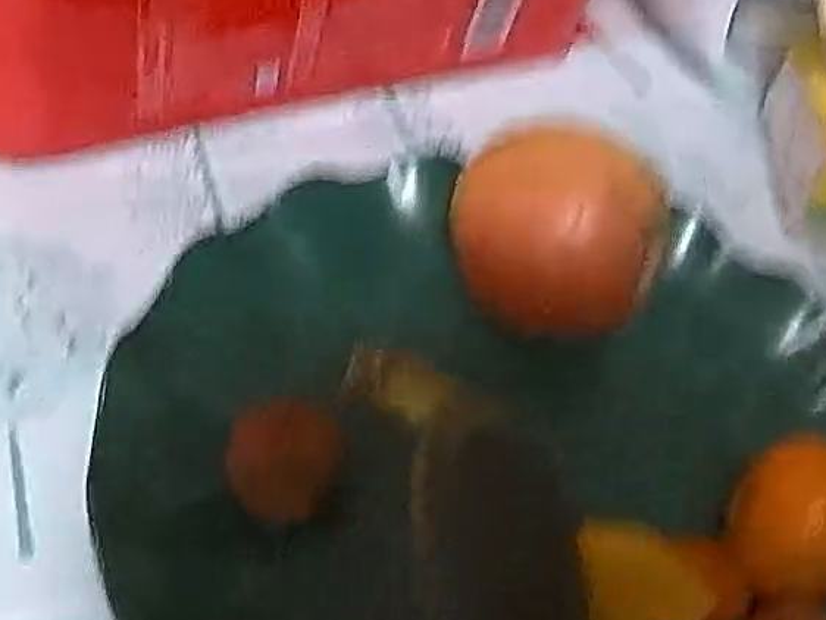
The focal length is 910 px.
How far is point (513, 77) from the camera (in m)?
0.399
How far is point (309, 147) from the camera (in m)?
0.340
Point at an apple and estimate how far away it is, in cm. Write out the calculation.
Pixel: (559, 226)
Edges: (450, 224), (667, 237)
Span in pixels = sqrt((667 - 450)**2 + (237 - 224)**2) = 217 px
Physical span ~ 6.5 cm
Depth = focal length * physical span / span in pixels = 910 * 6.5 / 217 = 27.3 cm
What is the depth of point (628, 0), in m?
0.476
